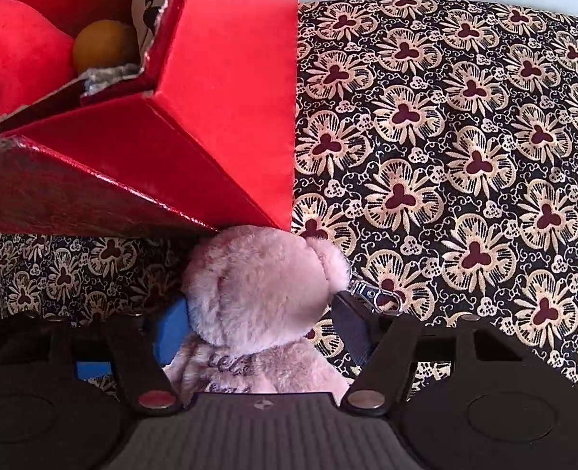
Depth estimate for the surface at column 143, row 229, please. In millimeters, please. Leave out the unit.

194

Say which is nearer to the lens: the surface at column 169, row 132 or the surface at column 12, row 280.

surface at column 169, row 132

Estimate depth: the surface at column 509, row 48. In millimeters, please. Leave out the unit.

196

I'd like the distance from the camera to the surface at column 375, row 18. In millimeters, please. Leave out the unit.

226

Out of the surface at column 548, row 209 and the surface at column 348, row 41, which is closer in?

surface at column 548, row 209

Distance between the surface at column 348, row 41 and the surface at column 548, row 209 please
In millimeters, please. Leave out the unit.

175

I'm wondering how far the surface at column 509, row 48 is from the surface at column 143, row 229. In millimeters, please. Leave out the unit.

278

Measure how far the surface at column 12, row 280 and the surface at column 375, row 18 are from each other. In millimeters, please. Leave out the unit.

375

